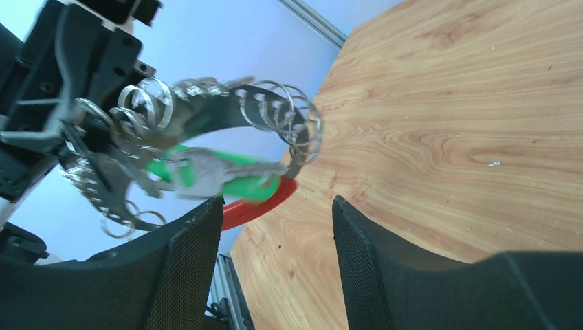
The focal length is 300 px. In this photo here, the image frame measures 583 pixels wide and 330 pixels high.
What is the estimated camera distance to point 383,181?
0.399 m

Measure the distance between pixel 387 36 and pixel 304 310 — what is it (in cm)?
54.7

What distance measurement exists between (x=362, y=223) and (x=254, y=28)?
2.688 feet

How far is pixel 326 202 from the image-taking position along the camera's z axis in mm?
499

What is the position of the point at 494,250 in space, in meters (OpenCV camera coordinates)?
(0.167, 0.071, 0.238)

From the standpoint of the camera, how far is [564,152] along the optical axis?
229 mm

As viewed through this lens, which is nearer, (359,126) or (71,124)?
(71,124)

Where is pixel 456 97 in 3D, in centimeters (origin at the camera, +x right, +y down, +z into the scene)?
(20.5, -8.0, 35.9)

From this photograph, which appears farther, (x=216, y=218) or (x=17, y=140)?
(x=17, y=140)

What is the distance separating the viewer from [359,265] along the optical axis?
0.298ft

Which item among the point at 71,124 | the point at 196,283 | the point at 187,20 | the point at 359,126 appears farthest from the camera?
the point at 187,20

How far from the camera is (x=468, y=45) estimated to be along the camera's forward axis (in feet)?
1.268

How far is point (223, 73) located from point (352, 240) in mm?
774

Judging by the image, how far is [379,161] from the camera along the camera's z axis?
1.410 feet

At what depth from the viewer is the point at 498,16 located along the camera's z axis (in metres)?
0.367

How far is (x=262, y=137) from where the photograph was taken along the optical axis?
843 millimetres

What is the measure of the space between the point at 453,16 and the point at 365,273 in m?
0.501

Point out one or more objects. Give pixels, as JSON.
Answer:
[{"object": "keyring", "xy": [206, 103]}]
